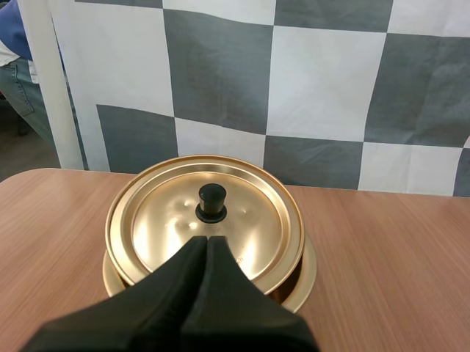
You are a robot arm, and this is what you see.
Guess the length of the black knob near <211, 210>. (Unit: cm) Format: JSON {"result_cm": 3.4}
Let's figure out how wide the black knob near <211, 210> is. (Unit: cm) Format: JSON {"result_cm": 2.0}
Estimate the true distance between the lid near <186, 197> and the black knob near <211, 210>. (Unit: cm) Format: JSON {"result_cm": 4.1}
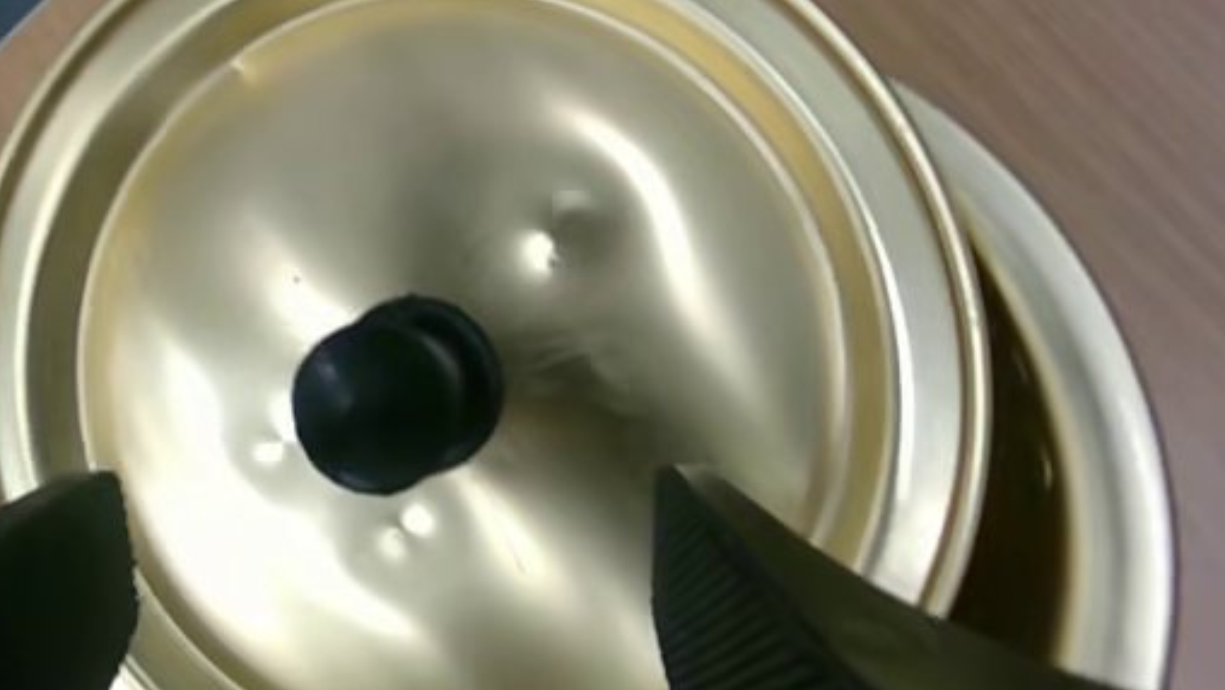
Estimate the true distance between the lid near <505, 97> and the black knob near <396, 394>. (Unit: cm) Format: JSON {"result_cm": 5.7}
